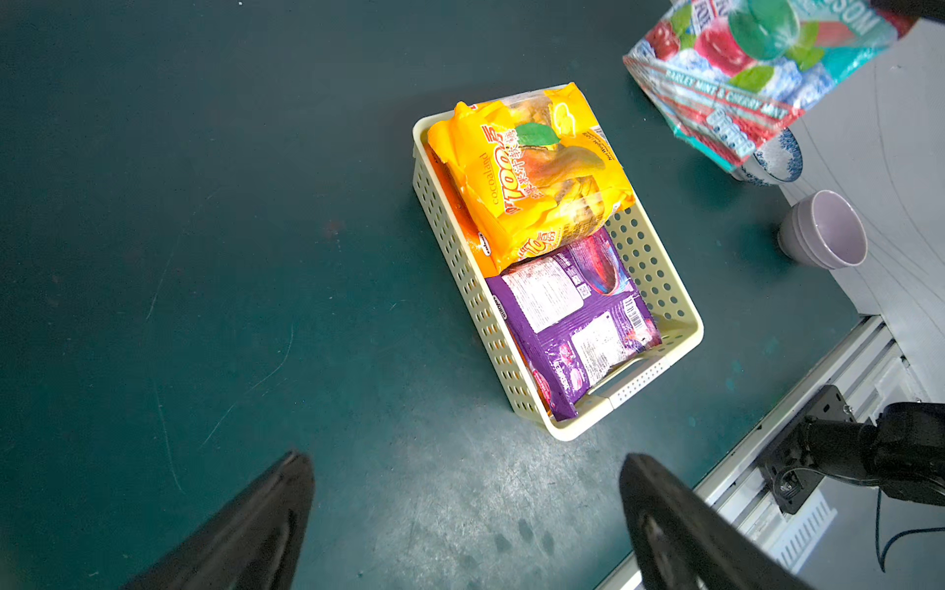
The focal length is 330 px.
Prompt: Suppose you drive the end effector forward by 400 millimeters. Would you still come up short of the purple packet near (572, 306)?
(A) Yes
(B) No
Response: B

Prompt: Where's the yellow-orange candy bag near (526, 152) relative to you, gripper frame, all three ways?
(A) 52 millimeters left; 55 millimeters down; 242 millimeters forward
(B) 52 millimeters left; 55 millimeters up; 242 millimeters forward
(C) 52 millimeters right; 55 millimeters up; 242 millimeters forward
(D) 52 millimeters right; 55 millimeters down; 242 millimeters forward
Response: C

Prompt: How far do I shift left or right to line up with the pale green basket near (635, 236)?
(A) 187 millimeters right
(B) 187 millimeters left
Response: A

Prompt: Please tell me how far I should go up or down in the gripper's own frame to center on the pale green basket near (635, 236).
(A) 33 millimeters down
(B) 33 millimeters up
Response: A

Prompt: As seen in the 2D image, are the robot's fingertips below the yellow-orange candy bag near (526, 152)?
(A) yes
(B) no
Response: A

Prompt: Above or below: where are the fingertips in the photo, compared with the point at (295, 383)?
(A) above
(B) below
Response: B

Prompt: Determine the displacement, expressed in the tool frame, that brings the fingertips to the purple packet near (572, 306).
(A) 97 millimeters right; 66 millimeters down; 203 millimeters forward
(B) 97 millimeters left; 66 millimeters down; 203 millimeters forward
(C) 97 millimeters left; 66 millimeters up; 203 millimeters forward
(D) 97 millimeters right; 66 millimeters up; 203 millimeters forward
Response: A

